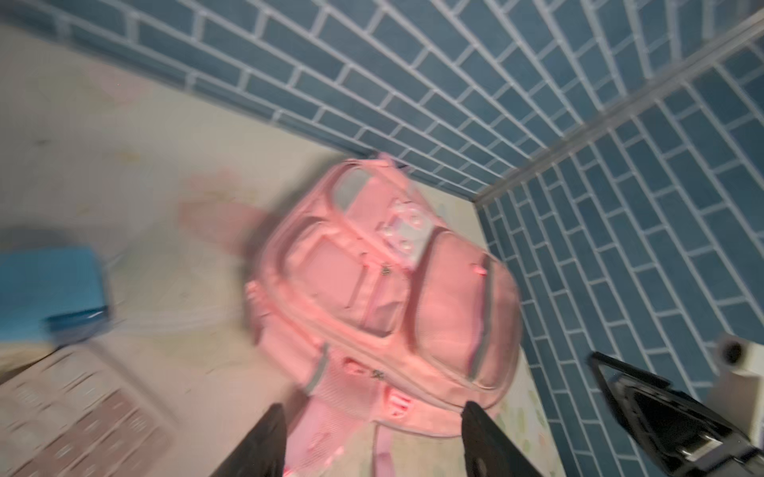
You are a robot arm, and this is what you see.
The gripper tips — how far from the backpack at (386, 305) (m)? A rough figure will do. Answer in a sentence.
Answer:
Measured at the fingertips, my distance to the backpack at (386, 305) is 0.26 meters.
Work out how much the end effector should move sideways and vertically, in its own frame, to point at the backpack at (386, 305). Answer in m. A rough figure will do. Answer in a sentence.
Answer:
To center the backpack at (386, 305) on the tool axis, the gripper moves 0.02 meters to the right and 0.13 meters down.
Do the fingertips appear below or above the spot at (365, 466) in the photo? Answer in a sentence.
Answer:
The fingertips appear above the spot at (365, 466) in the photo.
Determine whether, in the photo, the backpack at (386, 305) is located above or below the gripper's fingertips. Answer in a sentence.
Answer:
The backpack at (386, 305) appears above the gripper's fingertips in the photo.
